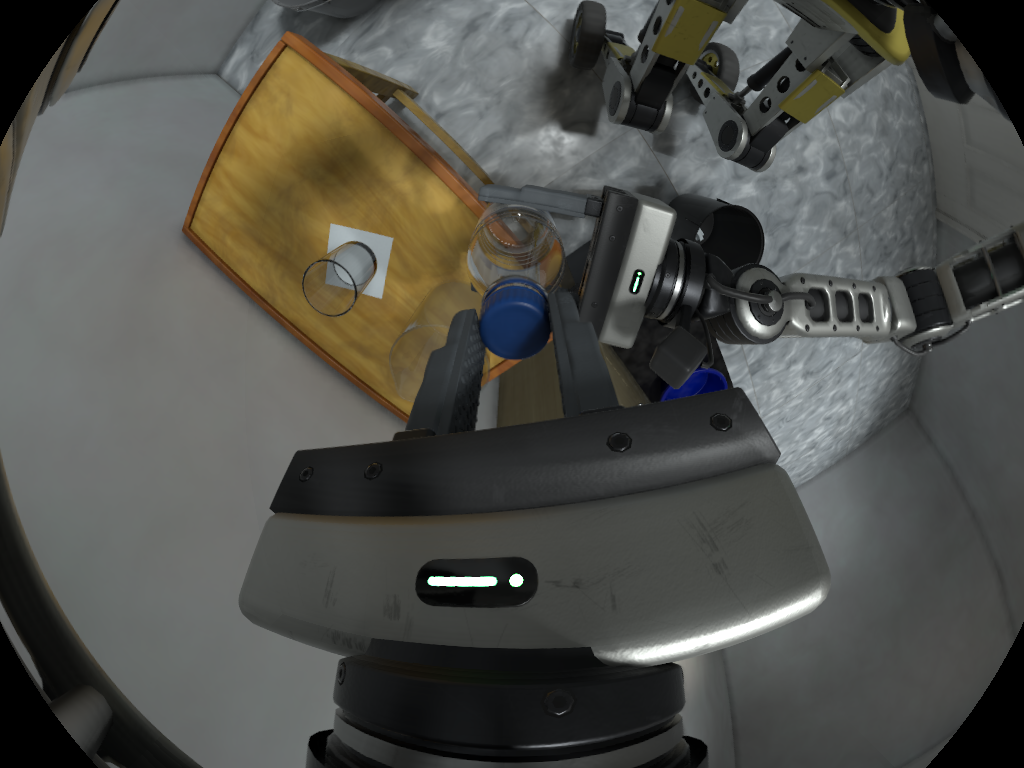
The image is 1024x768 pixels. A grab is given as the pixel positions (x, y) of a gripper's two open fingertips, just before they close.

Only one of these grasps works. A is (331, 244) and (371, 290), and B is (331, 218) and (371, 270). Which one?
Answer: A

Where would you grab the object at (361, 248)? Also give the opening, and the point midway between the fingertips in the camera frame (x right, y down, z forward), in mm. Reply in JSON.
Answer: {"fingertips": [[335, 240], [372, 292]], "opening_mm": 86, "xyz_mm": [-201, -149, 383]}

